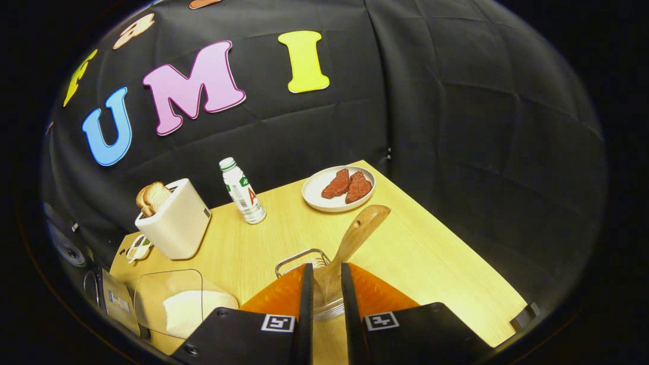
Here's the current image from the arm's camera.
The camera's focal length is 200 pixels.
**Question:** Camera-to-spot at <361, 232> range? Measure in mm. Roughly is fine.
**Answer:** 161 mm

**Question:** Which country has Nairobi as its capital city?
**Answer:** Nairobi is the capital of Kenya.

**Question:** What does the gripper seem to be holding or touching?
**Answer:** It seems to be holding a utensil with a wooden handle between its orange fingers.

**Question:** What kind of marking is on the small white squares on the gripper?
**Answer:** They have black and white blocky patterns, like square coded tags.

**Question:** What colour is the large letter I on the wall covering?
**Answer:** The letter I is yellow.

